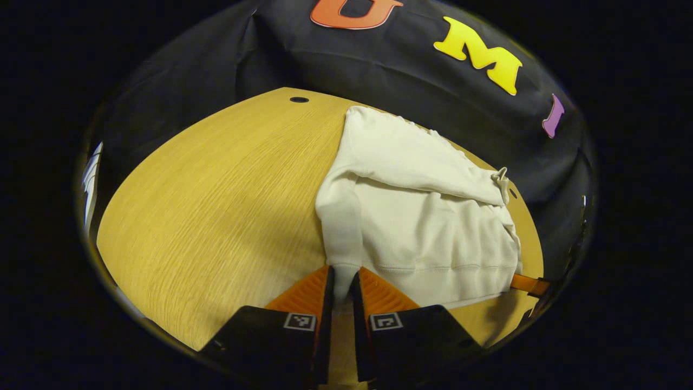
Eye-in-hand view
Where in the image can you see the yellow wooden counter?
<216, 216>
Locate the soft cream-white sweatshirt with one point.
<428, 216>
